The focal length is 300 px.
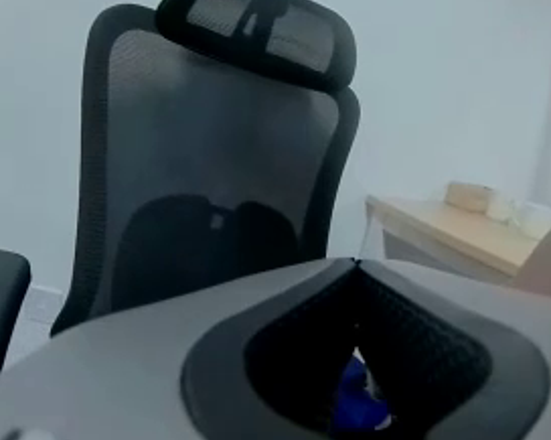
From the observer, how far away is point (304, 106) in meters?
0.61

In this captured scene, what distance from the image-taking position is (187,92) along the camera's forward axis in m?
0.54

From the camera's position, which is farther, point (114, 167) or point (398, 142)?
point (398, 142)

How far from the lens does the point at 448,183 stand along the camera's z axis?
3.528 ft

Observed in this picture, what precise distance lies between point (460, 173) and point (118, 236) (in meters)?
1.16

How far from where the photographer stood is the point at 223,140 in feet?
1.93

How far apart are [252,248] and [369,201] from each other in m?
0.49

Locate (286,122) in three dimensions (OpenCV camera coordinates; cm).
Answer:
(1.9, -19.8, 61.0)

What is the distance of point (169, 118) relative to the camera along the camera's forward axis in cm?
54.6

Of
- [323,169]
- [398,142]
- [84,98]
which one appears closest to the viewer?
[84,98]

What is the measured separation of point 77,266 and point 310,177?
18.87 inches

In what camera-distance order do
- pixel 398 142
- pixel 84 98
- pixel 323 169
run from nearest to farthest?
pixel 84 98
pixel 323 169
pixel 398 142

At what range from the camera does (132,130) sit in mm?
532

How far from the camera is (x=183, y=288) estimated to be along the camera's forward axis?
628 millimetres

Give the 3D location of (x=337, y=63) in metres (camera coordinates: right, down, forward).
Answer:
(0.122, -0.321, 0.567)

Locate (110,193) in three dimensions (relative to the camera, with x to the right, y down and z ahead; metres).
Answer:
(-0.298, -0.034, 0.547)

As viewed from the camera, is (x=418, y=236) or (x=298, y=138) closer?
(x=298, y=138)

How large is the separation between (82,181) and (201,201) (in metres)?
0.22

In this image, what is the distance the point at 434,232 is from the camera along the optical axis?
810mm

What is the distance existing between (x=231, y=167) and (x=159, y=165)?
0.14 metres

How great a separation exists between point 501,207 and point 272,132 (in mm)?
892

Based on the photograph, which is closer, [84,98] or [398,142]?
[84,98]

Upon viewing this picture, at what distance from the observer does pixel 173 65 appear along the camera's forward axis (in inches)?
20.17
